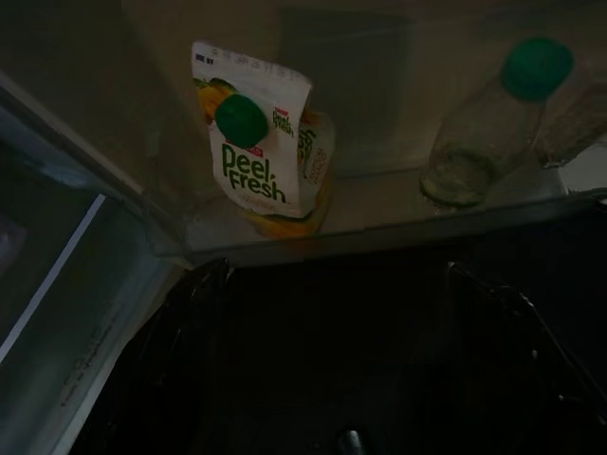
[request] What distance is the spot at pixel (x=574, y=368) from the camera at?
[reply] 67 mm.
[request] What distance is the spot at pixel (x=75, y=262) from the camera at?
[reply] 331 mm.
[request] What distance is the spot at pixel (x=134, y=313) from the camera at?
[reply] 374 mm.
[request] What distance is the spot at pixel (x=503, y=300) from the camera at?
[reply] 81 mm.
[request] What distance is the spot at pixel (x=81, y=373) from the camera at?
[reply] 340 mm.
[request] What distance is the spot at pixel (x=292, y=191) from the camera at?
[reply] 226 mm.
